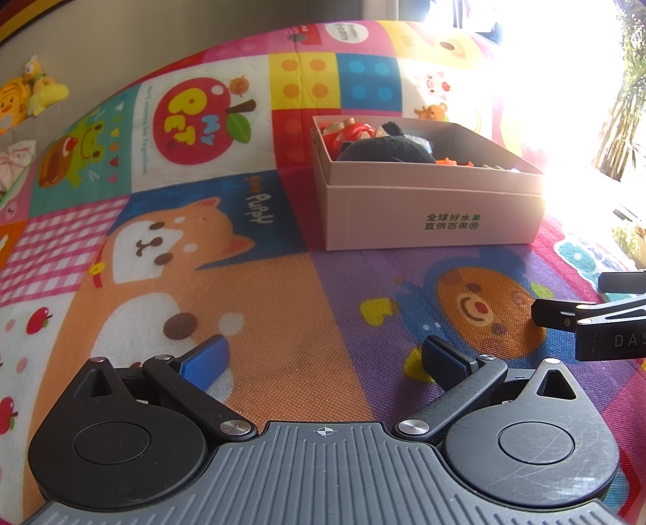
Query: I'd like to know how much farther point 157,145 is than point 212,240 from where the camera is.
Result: by 0.097 m
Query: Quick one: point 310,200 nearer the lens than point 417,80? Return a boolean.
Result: True
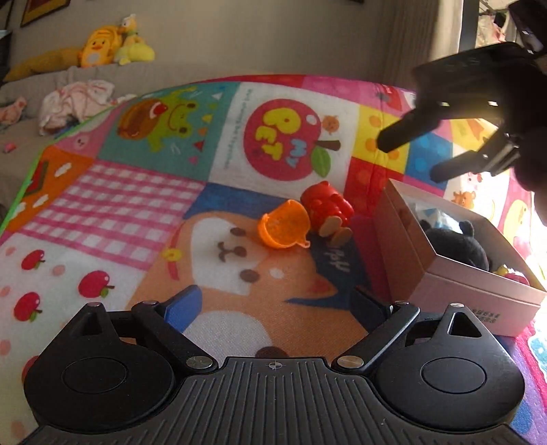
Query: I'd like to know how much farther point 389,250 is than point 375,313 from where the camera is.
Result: by 0.146 m
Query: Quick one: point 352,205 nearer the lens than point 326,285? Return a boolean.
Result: False
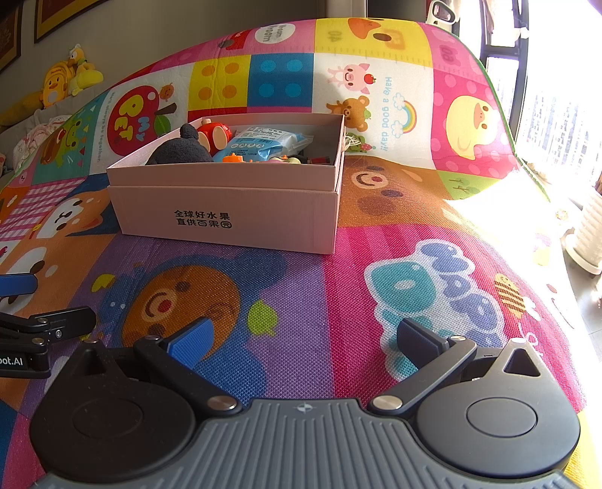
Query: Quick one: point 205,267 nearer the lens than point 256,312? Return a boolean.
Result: False
